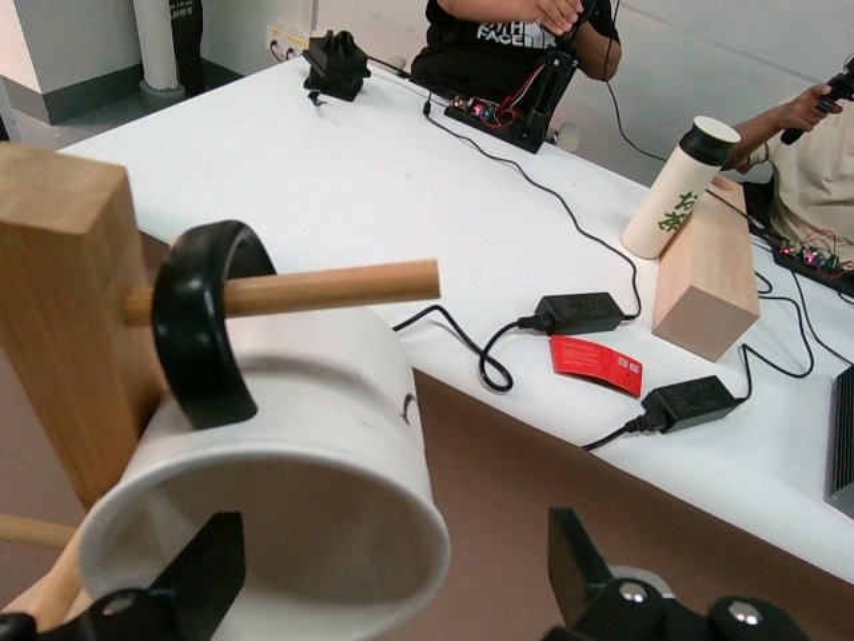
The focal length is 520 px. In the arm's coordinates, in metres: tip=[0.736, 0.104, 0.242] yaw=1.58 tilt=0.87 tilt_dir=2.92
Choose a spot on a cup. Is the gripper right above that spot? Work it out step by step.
Cup: pixel (308, 415)
Spot straight below the gripper: (398, 521)
Error right in the image: about -0.033 m
Error up in the image: about 0.004 m
Image right, in the arm's axes = (cos(yaw), sin(yaw)) = (cos(1.58), sin(1.58)) = (-0.009, 1.000)
Image up, in the arm's axes = (-sin(yaw), cos(yaw)) = (-1.000, -0.009)
Move = error right * image right + error up * image up = -0.033 * (-0.009, 1.000) + 0.004 * (-1.000, -0.009) = (-0.004, -0.033) m
Target = tip + move = (0.736, 0.104) + (-0.004, -0.033) = (0.732, 0.071) m
Length of the move = sqrt((-0.004)^2 + (-0.033)^2) = 0.033 m
Lined up (within 0.02 m)? 0.033 >= 0.02, so no
